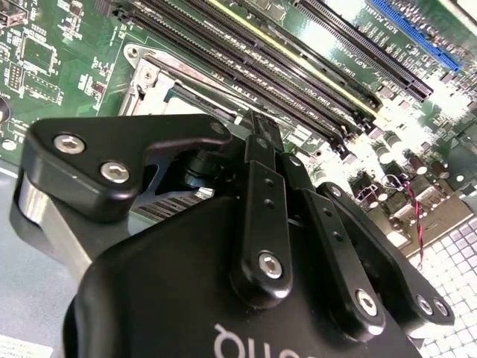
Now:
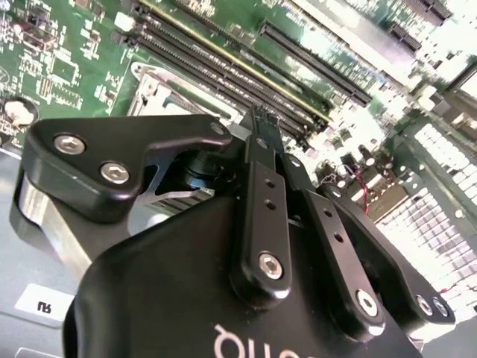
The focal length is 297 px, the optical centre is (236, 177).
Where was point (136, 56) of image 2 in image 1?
[130, 36]
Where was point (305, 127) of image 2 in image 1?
[342, 127]
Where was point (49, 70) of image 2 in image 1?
[19, 55]
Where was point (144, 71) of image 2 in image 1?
[141, 56]
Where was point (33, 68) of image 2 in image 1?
[0, 53]
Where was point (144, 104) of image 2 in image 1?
[140, 99]
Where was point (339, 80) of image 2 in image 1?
[394, 68]
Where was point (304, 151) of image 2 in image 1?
[342, 157]
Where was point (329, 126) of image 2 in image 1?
[376, 127]
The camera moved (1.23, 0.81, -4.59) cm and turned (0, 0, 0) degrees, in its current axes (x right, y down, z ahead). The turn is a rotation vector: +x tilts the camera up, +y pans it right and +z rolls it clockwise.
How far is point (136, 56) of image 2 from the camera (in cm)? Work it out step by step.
Match in image 1: (130, 36)
Lens distortion: small
Corrected for the turn = (130, 36) rotated by (0, 0, 0) degrees = (130, 36)
Disparity in y = 36 - 56 = -20 px
Pixels from centre = 36 - 177 = -141 px
Depth = (focal length * move down - pixels from centre * move ahead) / disparity = (297 * 0.81 - (-141) * (-4.59)) / (-20) = (240.57 - 647.19) / (-20) = -406.62 / (-20) = 20.3 cm
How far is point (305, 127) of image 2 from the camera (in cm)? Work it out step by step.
Match in image 1: (342, 127)
Lens distortion: small
Corrected for the turn = (342, 127) rotated by (0, 0, 0) degrees = (342, 127)
Disparity in x = 342 - 305 = 37 px
Pixels from centre = 342 - 236 = 106 px
Depth = (focal length * move right - pixels from centre * move ahead) / disparity = (297 * 1.23 - 106 * (-4.59)) / 37 = (365.31 - (-486.54)) / 37 = 851.85 / 37 = 23.0 cm
